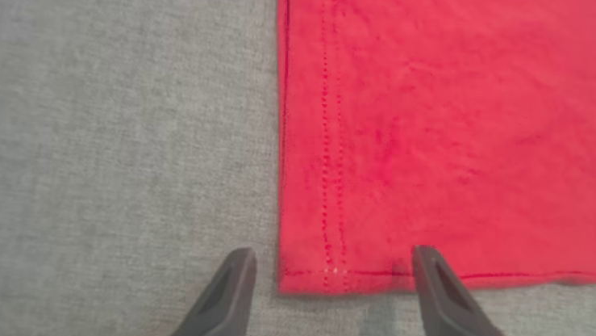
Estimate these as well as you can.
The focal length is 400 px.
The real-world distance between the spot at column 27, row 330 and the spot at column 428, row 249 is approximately 10.2 cm.
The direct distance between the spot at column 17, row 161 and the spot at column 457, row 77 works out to 14.4 cm.
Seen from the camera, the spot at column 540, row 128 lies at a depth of 14.8 cm.
